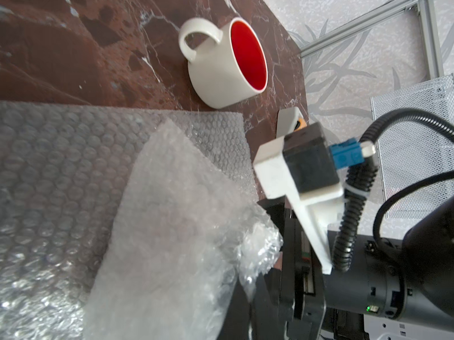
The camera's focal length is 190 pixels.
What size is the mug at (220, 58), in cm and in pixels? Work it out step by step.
Real size ≈ 10.7 cm
Endpoints: (188, 69), (261, 45)
Apparent size = √((261 − 188)² + (69 − 45)²) = 77 px
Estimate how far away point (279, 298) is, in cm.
11.7
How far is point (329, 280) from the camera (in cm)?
14.0
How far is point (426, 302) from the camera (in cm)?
12.7
